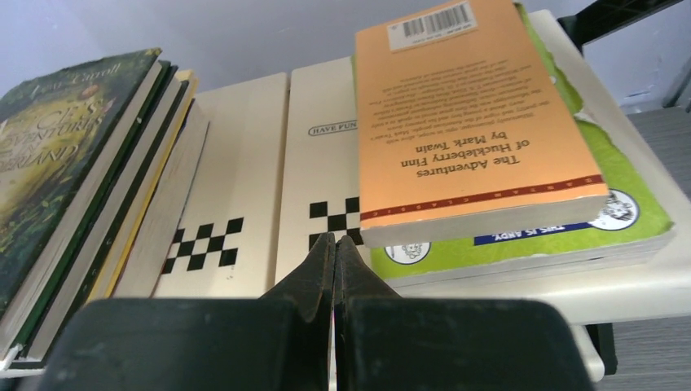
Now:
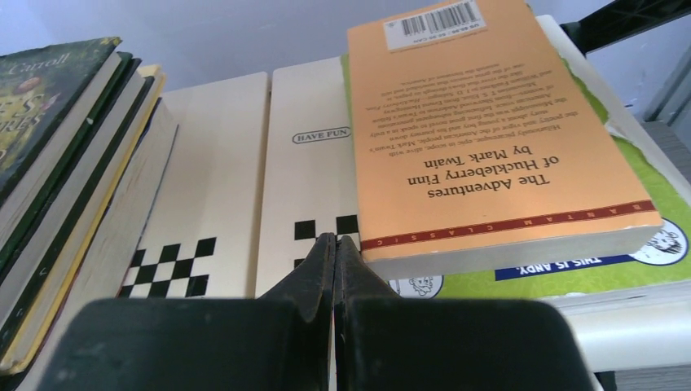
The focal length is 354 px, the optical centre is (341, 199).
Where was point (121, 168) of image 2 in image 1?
[164, 159]
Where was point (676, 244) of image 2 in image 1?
[629, 213]
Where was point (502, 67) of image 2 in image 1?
[488, 63]
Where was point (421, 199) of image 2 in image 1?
[411, 179]
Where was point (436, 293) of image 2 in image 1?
[423, 257]
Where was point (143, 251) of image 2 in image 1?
[182, 230]
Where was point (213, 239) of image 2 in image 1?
[240, 219]
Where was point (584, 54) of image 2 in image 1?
[579, 45]
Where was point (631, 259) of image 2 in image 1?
[590, 226]
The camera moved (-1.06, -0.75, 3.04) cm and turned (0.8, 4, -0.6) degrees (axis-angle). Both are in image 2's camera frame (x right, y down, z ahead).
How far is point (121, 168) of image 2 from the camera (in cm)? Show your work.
Match in image 1: (164, 159)
Lens distortion: small
With the camera's turn undone = (164, 159) rotated by (-0.8, -4, 0.6) degrees = (133, 161)
Disparity in x = 133 - 121 = 12 px
Pixels from centre = 133 - 341 = -208 px
Depth = (focal length × move right - pixels from centre × move ahead) / disparity = (354 × (-1.06) - (-208) × 3.04) / 12 = (-375.24 - (-632.32)) / 12 = 257.08 / 12 = 21.4 cm
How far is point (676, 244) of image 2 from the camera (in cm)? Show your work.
Match in image 1: (629, 213)
Lens distortion: small
With the camera's turn undone = (629, 213) rotated by (-0.8, -4, 0.6) degrees = (590, 220)
Disparity in x = 590 - 676 = -86 px
Pixels from centre = 590 - 341 = 249 px
Depth = (focal length × move right - pixels from centre × move ahead) / disparity = (354 × (-1.06) - 249 × 3.04) / (-86) = (-375.24 - 756.96) / (-86) = -1132.2 / (-86) = 13.2 cm
